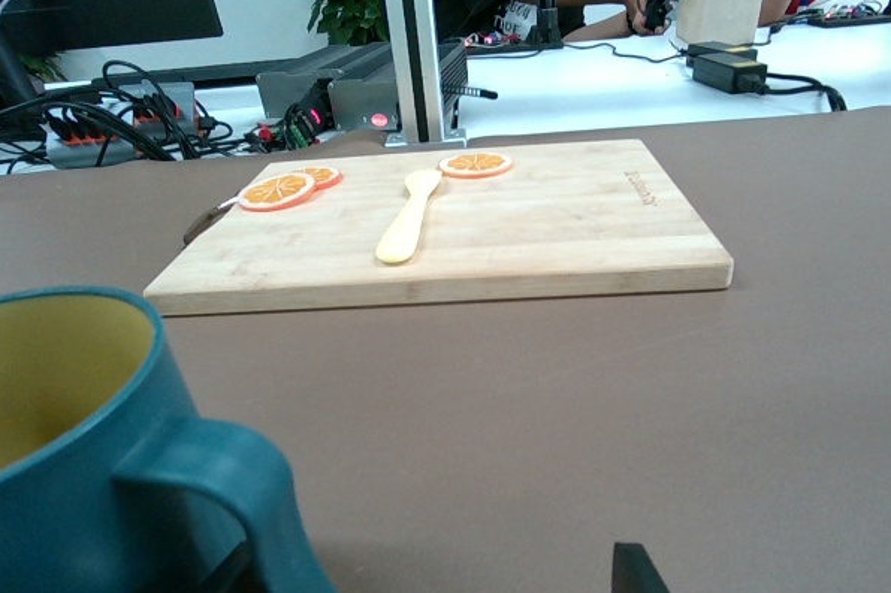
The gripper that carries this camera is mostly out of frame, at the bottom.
Which way should I jog the tool to line it up with the teal cup, left or right?
Answer: left
which way to nudge the arm for the rectangular bamboo cutting board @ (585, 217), left or right
Answer: right
In the approach direction, what's the distance between the fingertips and the rectangular bamboo cutting board?
Answer: 0.217 m
vertical gripper-frame offset to the teal cup?
Answer: up: 0.039 m
